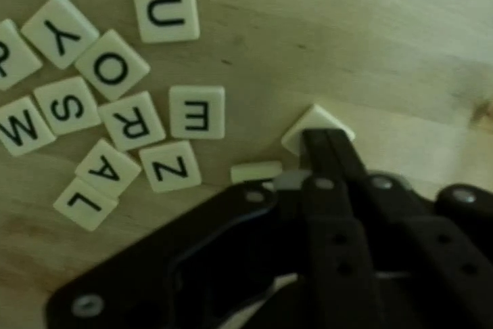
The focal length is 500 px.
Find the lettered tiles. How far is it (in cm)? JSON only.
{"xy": [132, 121], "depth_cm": 17.1}
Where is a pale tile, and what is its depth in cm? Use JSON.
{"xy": [316, 117], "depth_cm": 17.1}
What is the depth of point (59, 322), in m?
0.08
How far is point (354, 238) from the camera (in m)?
0.10
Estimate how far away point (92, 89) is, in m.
0.17
